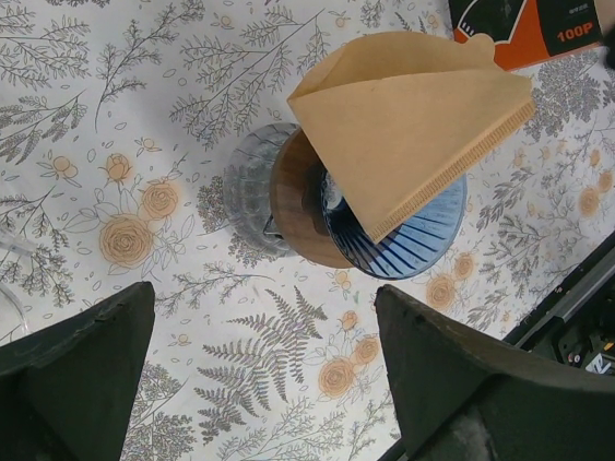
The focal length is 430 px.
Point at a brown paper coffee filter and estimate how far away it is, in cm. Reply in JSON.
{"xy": [399, 110], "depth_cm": 17.0}
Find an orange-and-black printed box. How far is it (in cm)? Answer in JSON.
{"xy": [536, 14], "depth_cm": 35.4}
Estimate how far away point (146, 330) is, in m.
0.14
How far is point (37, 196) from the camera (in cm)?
30.1
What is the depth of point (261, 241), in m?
0.37
